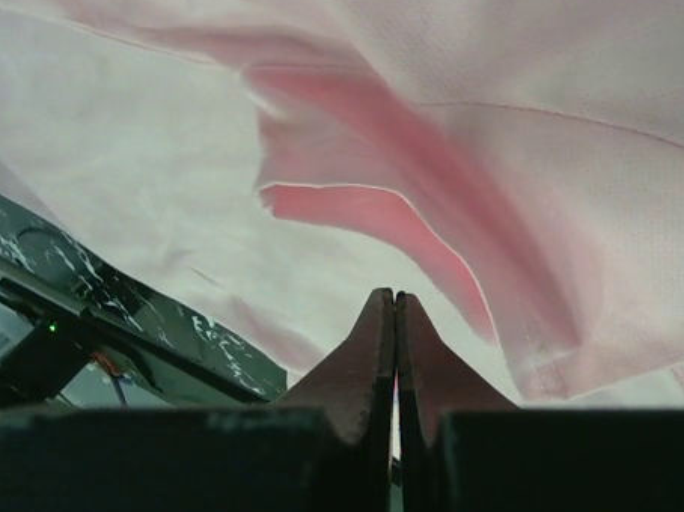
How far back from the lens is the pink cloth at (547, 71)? 143 mm
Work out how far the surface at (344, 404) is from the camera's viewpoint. 80 mm
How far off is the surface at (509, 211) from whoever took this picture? 184 mm
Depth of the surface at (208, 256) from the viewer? 338 mm
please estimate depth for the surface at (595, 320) 201 mm
